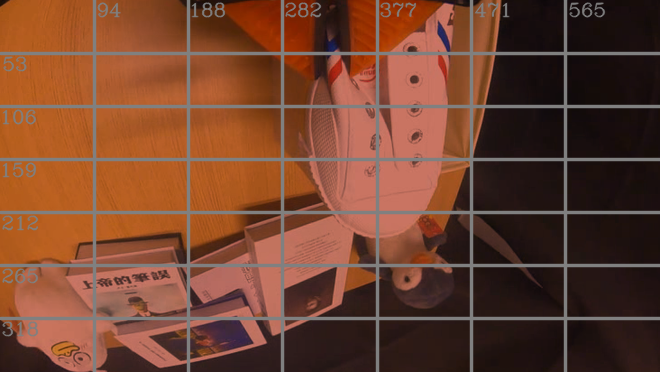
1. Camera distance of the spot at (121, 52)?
23.2 centimeters
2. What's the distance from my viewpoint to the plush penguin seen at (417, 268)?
42.9 centimeters
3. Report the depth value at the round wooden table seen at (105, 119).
26.1 centimeters
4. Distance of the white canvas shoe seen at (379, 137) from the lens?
15.3 centimeters
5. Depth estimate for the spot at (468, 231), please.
101.4 centimeters
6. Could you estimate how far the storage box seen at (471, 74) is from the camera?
28.2 centimeters
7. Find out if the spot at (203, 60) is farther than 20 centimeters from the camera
Yep
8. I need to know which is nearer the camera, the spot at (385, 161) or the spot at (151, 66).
The spot at (385, 161)
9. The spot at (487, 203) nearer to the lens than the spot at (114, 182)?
Nope
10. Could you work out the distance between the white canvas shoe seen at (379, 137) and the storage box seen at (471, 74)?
21.6 centimeters
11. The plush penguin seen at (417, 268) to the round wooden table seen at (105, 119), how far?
48.7 centimeters
